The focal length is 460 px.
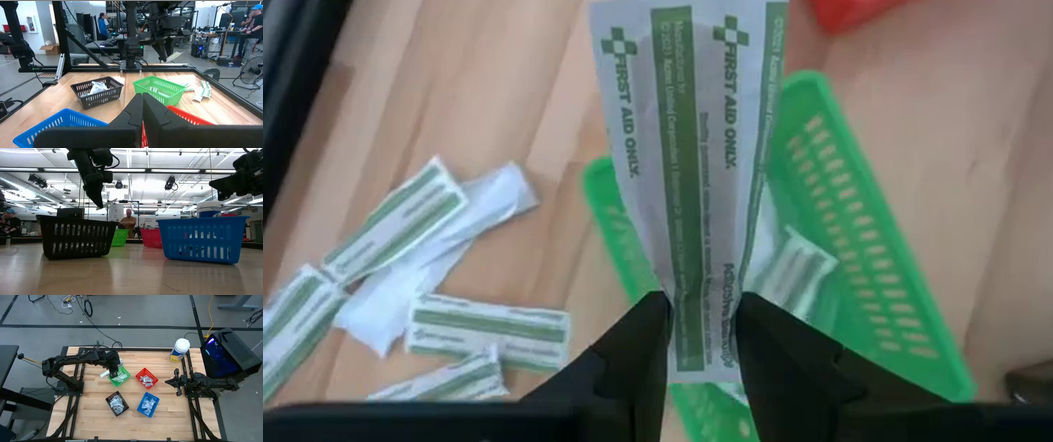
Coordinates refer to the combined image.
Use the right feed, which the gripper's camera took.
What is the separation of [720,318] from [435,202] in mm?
197

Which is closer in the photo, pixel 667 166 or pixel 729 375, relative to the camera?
pixel 667 166

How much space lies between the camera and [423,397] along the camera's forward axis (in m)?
0.24

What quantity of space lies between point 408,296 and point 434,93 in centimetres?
11.3

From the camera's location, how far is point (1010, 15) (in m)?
0.25

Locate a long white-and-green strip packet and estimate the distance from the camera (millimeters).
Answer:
[694, 177], 85 millimeters

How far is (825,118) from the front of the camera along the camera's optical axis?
0.638 ft

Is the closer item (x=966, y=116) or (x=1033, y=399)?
(x=1033, y=399)

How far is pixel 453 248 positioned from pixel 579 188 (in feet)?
0.25

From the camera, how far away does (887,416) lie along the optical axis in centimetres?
4.7

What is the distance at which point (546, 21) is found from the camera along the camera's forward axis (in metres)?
0.26

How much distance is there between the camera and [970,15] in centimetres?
24.8

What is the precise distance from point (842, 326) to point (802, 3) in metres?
0.18

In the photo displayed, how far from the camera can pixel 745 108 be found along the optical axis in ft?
0.26

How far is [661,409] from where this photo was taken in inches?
3.41

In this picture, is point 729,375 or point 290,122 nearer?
point 729,375

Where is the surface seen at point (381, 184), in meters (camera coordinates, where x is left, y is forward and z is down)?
(0.153, 0.252, -0.020)

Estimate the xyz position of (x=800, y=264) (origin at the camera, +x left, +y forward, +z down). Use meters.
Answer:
(-0.072, 0.230, 0.023)
